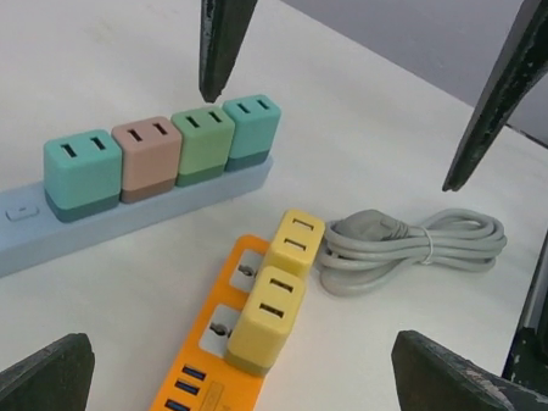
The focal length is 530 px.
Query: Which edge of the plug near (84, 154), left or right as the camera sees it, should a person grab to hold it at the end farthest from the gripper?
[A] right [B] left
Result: B
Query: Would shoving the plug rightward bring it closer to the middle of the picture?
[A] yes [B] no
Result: A
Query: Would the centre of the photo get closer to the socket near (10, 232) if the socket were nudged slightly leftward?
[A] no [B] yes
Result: A
